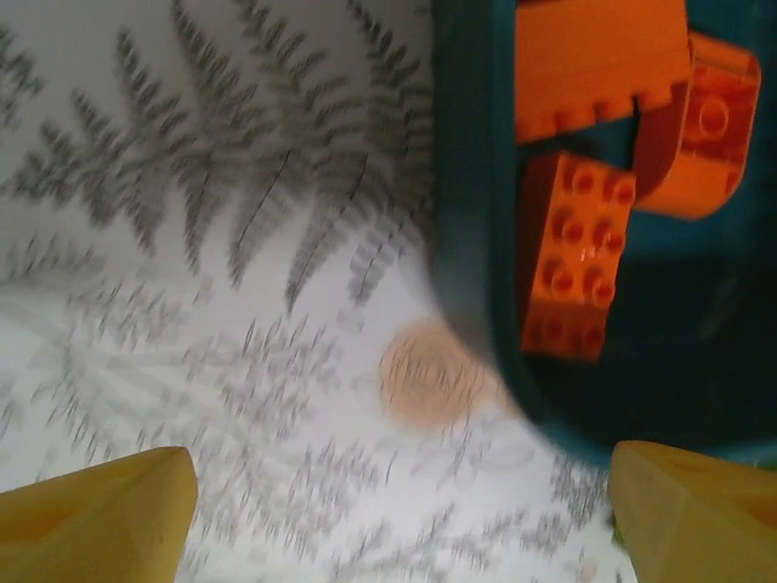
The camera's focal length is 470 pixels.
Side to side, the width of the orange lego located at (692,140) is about 3.7 cm.
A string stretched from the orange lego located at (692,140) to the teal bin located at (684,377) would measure 8.2 cm.
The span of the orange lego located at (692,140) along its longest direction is 5.9 cm.
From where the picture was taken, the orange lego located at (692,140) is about 16.1 cm away.
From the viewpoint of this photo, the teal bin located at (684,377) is 16.6 cm away.
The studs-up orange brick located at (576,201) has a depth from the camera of 15.0 cm.
